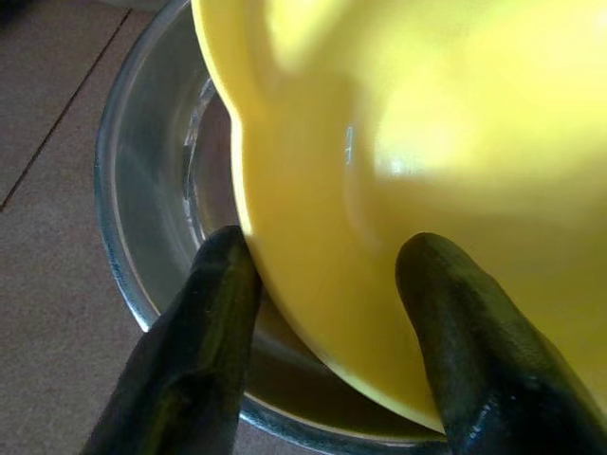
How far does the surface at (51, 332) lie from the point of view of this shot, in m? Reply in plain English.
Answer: Looks like 0.123 m.
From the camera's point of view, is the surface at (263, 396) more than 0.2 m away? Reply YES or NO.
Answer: NO
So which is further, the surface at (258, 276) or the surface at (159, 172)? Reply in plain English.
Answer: That's the surface at (159, 172).
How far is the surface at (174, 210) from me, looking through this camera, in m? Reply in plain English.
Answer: Maybe 0.135 m.
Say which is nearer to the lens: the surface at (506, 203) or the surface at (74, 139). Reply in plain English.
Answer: The surface at (506, 203) is nearer the lens.
